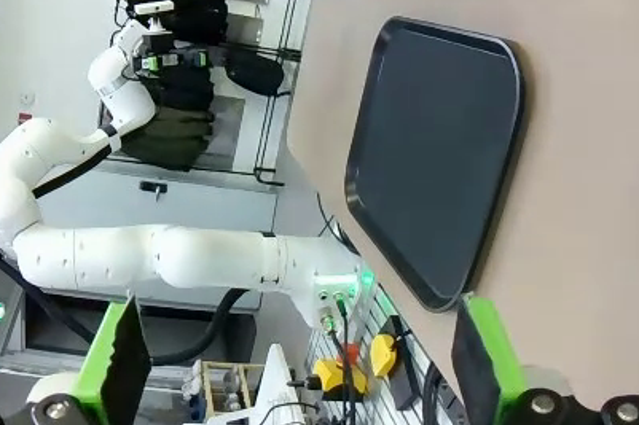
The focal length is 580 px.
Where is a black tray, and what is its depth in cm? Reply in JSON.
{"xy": [435, 139], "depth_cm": 59.5}
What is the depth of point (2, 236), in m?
0.953
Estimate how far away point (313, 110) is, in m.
1.049
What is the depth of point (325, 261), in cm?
105.4
